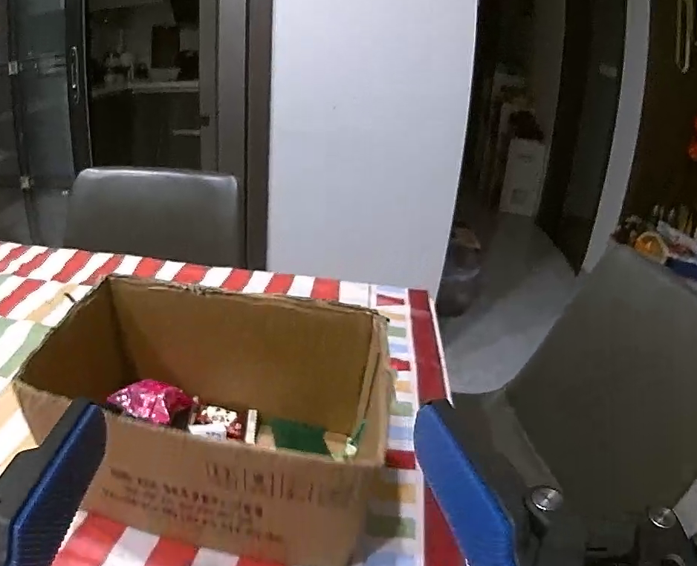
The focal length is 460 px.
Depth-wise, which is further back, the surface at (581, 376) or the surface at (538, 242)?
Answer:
surface at (538, 242)
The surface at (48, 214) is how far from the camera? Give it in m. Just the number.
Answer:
1.66
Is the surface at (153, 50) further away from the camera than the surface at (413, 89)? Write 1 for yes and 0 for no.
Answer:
1
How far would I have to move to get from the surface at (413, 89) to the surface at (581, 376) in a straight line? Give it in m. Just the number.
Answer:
0.93
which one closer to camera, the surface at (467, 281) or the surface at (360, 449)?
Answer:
surface at (360, 449)
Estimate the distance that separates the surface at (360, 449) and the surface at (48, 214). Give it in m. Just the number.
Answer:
1.90
